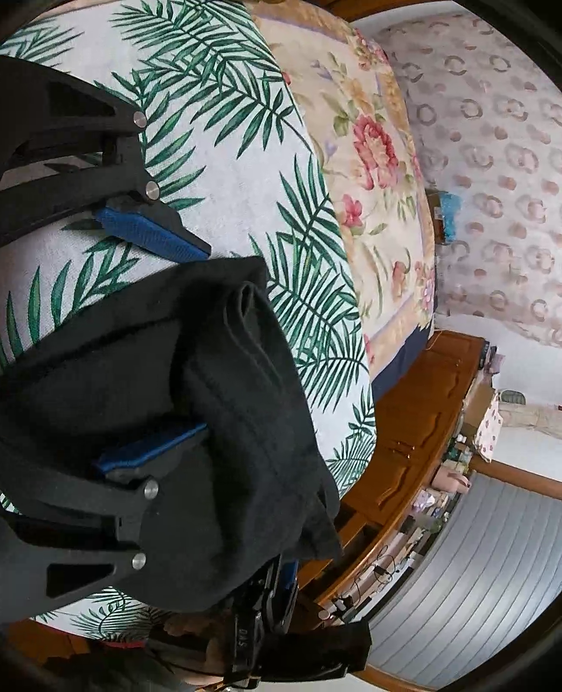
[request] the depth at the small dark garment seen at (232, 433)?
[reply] 10.8 centimetres
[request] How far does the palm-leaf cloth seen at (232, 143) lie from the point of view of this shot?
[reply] 11.1 centimetres
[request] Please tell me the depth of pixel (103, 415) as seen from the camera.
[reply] 8.7 centimetres
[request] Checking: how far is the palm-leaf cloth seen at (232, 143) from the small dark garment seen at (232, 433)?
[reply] 14.1 centimetres
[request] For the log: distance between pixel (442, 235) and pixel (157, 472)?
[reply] 164.9 centimetres
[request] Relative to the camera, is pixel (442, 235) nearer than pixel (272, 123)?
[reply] nope
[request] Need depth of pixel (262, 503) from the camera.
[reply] 11.8 centimetres
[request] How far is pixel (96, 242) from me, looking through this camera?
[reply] 8.7 centimetres
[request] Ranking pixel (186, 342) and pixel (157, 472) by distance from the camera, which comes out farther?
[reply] pixel (186, 342)
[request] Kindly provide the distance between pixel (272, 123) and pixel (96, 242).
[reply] 11.9 centimetres
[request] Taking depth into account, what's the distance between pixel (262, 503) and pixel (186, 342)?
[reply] 8.8 centimetres
